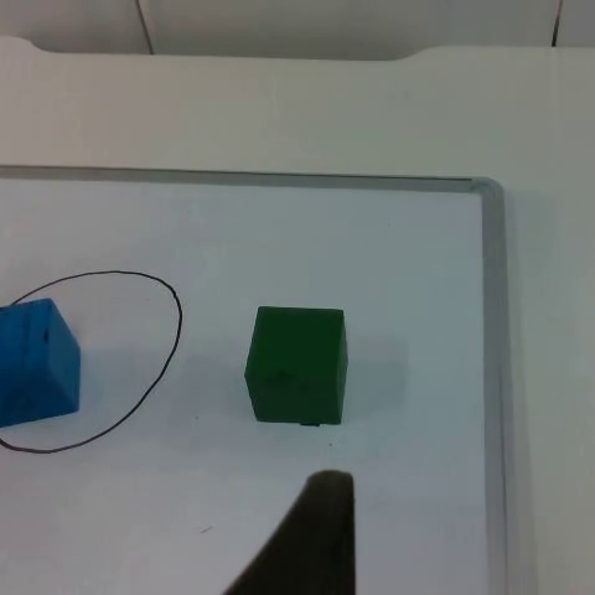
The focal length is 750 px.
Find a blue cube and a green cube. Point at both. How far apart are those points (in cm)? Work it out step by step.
Blue cube: at (29, 360), depth: about 41.1 cm
Green cube: at (298, 362), depth: about 40.5 cm
Gap in the image plane: about 14.5 cm
Depth gap = 41.1 - 40.5 = 0.6 cm
Distance = sqrt(gap in the image plane^2 + depth gap^2) = sqrt(14.5^2 + 0.6^2) = 14.5 cm
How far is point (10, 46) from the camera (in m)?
0.734
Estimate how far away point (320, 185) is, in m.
0.578
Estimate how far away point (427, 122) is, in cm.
63.6
